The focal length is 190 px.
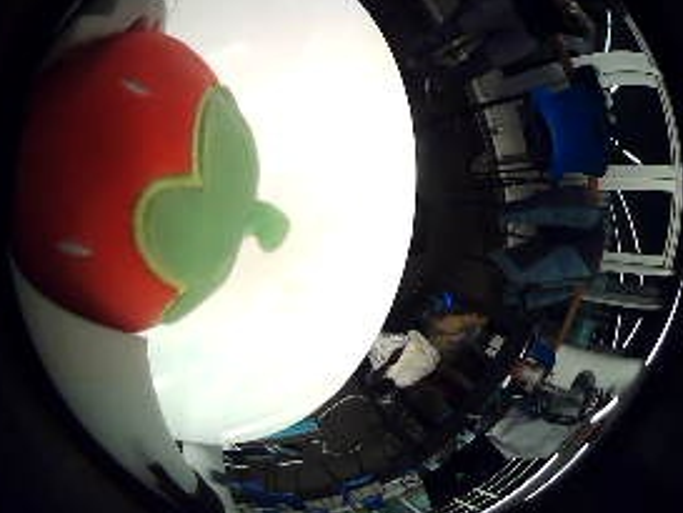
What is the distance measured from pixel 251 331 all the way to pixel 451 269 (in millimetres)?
1592

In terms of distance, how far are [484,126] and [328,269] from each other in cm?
196.7

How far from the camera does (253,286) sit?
0.195 meters

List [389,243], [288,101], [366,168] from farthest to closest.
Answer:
1. [389,243]
2. [366,168]
3. [288,101]

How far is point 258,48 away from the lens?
115 millimetres

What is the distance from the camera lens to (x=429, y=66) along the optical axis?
915mm

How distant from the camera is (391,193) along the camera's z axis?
0.222 m

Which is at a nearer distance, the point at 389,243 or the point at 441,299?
the point at 389,243

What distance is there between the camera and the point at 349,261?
22.6 cm

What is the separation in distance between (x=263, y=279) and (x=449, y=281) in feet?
5.279

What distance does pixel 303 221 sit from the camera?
0.194 metres

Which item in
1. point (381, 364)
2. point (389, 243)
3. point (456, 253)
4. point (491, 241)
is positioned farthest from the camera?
point (491, 241)

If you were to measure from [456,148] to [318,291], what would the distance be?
5.366 feet

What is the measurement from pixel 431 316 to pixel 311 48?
46.00 inches

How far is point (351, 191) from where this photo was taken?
204 millimetres

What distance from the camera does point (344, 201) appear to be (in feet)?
0.668

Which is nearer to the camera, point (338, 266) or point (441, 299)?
point (338, 266)

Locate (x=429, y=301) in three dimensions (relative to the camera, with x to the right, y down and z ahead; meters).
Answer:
(0.522, 0.292, 1.090)

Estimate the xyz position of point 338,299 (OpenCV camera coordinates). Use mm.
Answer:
(-3, 53, 235)

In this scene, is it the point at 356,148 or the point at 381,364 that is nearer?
the point at 356,148

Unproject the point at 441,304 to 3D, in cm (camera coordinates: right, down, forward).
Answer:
(56.3, 29.6, 100.9)

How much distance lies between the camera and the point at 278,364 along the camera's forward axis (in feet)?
0.762

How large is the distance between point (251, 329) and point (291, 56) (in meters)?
0.324
